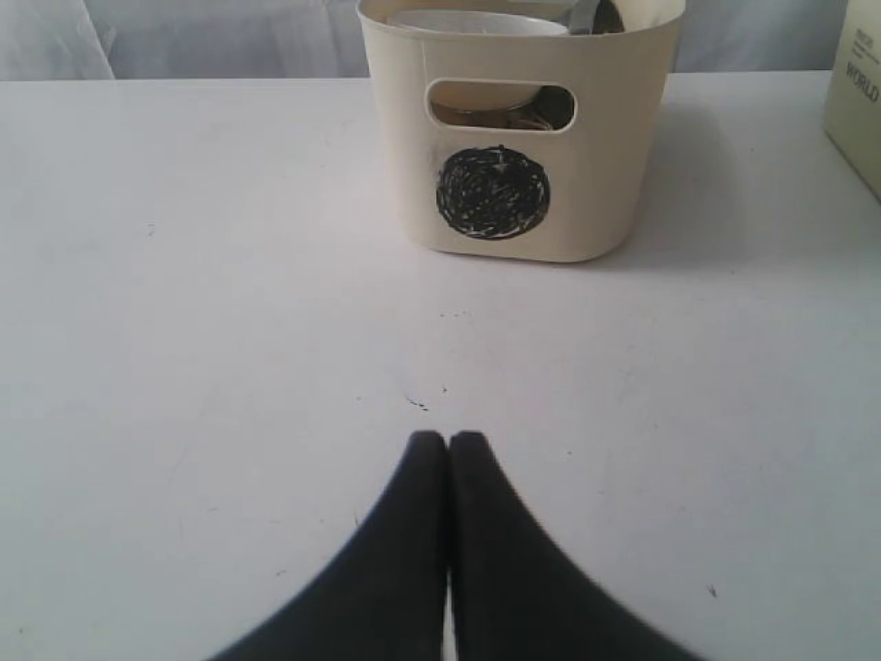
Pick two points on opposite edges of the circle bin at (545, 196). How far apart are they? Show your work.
True span ~ 15.0 cm
Edge pixels: (383, 131), (653, 131)
Span in the image = 653 - 383 = 270 px
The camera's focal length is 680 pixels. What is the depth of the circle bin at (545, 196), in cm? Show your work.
Depth = focal length * true span / span in the image = 680 * 15.0 / 270 = 37.8 cm
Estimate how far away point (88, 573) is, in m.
0.272
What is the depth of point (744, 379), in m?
0.339
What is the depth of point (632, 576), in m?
0.260
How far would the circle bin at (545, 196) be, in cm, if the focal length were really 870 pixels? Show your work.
Depth = focal length * true span / span in the image = 870 * 15.0 / 270 = 48.3 cm
